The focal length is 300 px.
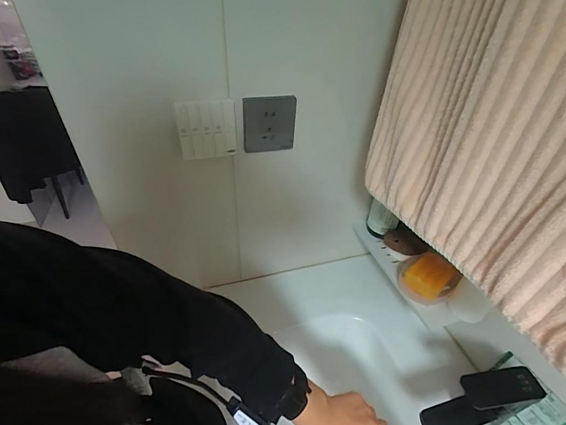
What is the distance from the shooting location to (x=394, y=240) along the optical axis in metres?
0.615

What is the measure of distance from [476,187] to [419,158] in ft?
0.267

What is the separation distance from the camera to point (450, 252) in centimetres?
35.0

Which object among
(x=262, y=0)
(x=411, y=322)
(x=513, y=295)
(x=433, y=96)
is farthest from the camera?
(x=411, y=322)

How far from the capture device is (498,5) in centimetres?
26.4

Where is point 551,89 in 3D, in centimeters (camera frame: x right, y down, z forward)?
(21.6, -9.9, 24.5)

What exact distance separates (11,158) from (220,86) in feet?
5.129

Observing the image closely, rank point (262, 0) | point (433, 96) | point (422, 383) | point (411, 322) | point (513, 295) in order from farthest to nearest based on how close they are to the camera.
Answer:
point (411, 322), point (422, 383), point (433, 96), point (513, 295), point (262, 0)

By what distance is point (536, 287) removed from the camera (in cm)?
26.2

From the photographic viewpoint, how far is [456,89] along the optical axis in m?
0.320

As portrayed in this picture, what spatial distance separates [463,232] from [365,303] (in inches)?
15.15

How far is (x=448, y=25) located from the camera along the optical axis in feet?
1.077

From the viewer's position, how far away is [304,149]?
0.541 meters

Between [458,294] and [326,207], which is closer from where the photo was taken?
[458,294]

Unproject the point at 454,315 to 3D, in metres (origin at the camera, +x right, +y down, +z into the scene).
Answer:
(0.301, 0.181, 0.534)

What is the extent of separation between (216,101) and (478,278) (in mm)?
395

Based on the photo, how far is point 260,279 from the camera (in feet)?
2.351

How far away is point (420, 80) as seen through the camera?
0.368 metres

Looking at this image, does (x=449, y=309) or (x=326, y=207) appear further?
(x=326, y=207)

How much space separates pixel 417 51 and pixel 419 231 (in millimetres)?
218

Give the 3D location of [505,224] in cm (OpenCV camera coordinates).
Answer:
(21.6, 1.1, 29.5)

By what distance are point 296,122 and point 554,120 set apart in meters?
0.334

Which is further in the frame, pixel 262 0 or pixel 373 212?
pixel 373 212
